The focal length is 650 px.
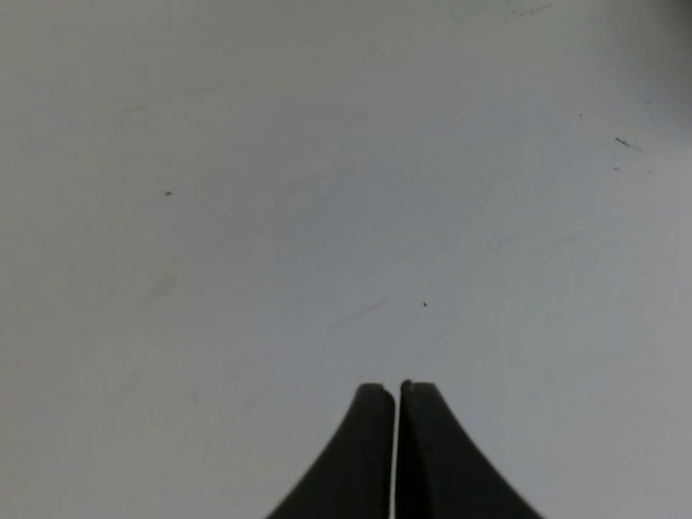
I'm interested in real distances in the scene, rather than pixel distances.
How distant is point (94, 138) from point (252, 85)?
0.091 meters

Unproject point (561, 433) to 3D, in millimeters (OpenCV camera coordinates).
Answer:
(92, 75, 274)

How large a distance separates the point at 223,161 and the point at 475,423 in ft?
0.592

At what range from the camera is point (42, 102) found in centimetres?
37.3

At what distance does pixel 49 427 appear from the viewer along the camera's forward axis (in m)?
0.326

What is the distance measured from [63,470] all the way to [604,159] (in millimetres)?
294

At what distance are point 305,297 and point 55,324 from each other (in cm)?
13.0

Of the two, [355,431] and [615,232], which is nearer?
[355,431]

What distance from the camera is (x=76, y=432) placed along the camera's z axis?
322 mm

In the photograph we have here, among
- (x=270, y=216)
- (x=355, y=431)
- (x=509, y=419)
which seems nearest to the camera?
(x=355, y=431)

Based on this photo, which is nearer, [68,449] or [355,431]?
[355,431]

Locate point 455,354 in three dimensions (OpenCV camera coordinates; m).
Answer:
(0.049, 0.043, 0.292)

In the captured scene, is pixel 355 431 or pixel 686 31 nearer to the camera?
pixel 355 431

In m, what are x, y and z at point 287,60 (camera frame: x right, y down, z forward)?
(-0.030, -0.105, 0.346)

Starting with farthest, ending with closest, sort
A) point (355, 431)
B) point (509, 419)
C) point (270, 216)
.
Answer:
point (270, 216)
point (509, 419)
point (355, 431)

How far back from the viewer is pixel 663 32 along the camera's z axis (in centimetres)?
30.5

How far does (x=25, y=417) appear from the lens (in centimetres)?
33.0

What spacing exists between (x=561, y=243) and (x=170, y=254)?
0.191 metres

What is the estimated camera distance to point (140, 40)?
0.369 meters

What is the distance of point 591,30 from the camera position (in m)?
0.313

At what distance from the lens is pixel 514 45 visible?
0.320 metres

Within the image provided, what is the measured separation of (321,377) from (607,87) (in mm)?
192

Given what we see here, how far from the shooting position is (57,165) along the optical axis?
361 mm
